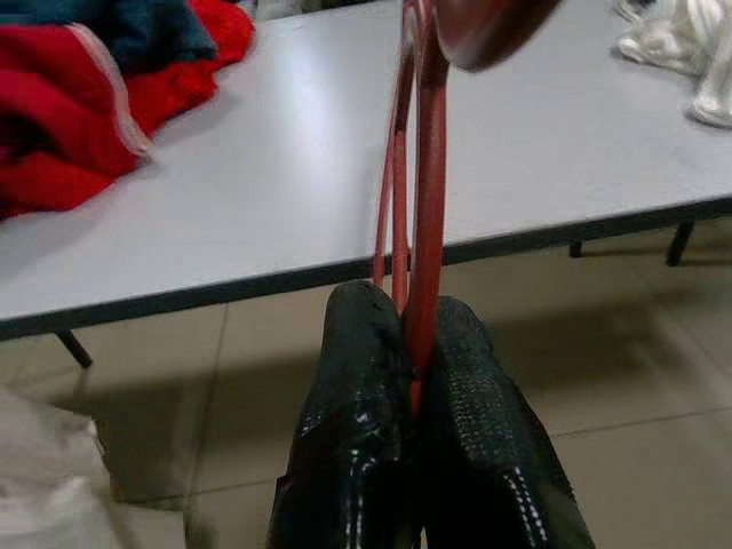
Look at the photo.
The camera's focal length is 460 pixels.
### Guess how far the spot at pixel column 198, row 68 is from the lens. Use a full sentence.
Along the camera's viewing axis, the spot at pixel column 198, row 68 is 47.3 cm out.

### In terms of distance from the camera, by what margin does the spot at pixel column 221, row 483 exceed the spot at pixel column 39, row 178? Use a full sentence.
The difference in camera distance, the spot at pixel column 221, row 483 minus the spot at pixel column 39, row 178, is 58.7 cm.

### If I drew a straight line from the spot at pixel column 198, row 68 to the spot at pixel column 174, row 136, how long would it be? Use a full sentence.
From the spot at pixel column 198, row 68 to the spot at pixel column 174, row 136 it is 12.3 cm.

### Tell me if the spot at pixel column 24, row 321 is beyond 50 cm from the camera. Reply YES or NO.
NO

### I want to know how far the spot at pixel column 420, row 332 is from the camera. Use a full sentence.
The distance between the lens and the spot at pixel column 420, row 332 is 7.1 cm.

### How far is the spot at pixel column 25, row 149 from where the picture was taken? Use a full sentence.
Looking through the camera, the spot at pixel column 25, row 149 is about 31.9 cm away.

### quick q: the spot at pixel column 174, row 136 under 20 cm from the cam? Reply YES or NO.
NO

